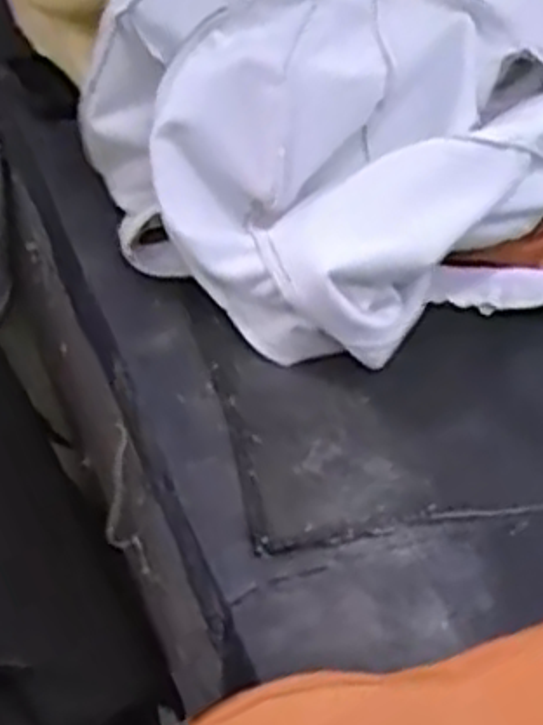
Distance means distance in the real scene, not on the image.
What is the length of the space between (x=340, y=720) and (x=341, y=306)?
0.439 metres

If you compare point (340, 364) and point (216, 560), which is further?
point (340, 364)

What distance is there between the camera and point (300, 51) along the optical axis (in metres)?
0.922

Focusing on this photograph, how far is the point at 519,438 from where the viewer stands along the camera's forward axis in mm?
929

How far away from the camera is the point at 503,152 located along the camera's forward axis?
930mm

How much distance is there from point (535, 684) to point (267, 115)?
553 millimetres

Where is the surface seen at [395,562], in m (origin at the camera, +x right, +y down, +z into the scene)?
(0.094, 0.151, 0.805)

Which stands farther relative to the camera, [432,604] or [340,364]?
[340,364]

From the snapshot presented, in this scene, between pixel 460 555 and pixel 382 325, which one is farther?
pixel 382 325

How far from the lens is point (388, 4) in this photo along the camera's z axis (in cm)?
99.3

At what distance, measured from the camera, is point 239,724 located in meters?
0.494

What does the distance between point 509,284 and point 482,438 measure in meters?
0.171

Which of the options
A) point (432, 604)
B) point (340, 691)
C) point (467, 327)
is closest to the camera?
point (340, 691)

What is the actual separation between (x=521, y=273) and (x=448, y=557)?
326 mm

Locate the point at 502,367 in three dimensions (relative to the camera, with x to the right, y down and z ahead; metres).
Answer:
(0.205, 0.006, 0.975)

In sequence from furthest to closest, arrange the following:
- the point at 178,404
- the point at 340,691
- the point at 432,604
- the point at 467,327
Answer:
1. the point at 467,327
2. the point at 178,404
3. the point at 432,604
4. the point at 340,691

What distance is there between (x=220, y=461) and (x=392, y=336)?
186 millimetres

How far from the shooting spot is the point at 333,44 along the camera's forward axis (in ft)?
3.193

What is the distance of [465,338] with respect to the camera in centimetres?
99.0

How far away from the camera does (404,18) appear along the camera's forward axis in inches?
38.98

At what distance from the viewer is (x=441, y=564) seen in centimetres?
80.8

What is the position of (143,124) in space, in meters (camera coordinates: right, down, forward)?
(-0.122, -0.223, 1.048)

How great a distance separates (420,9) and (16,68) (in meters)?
0.518
